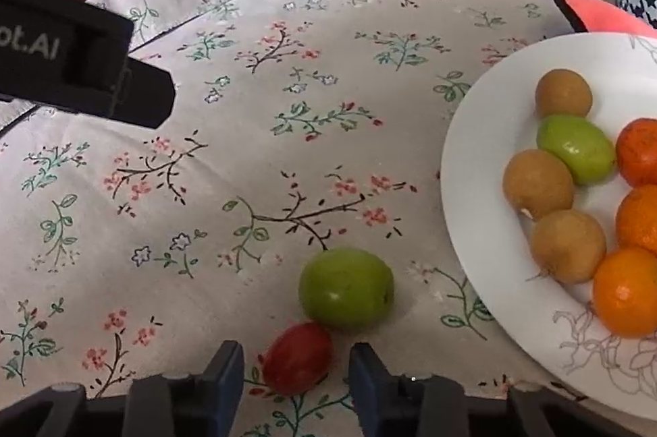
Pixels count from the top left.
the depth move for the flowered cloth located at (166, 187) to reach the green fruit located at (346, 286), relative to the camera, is closer
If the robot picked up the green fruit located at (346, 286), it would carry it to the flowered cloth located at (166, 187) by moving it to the left in the frame.
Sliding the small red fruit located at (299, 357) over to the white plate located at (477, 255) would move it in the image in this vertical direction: up.
